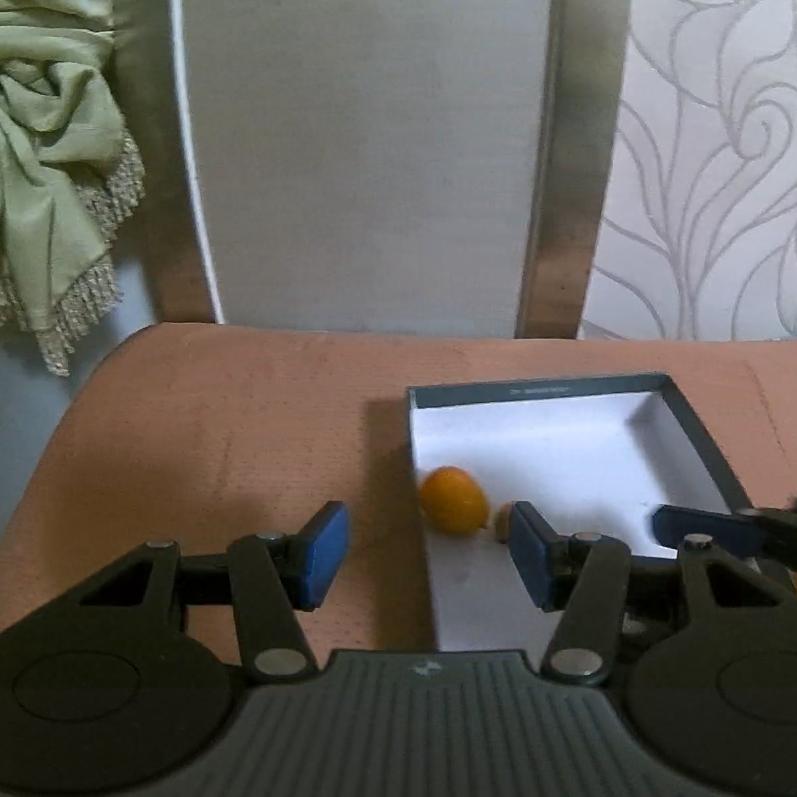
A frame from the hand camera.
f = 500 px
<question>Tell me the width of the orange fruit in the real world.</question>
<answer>~3.1 centimeters</answer>
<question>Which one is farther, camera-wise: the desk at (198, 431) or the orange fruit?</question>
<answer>The desk</answer>
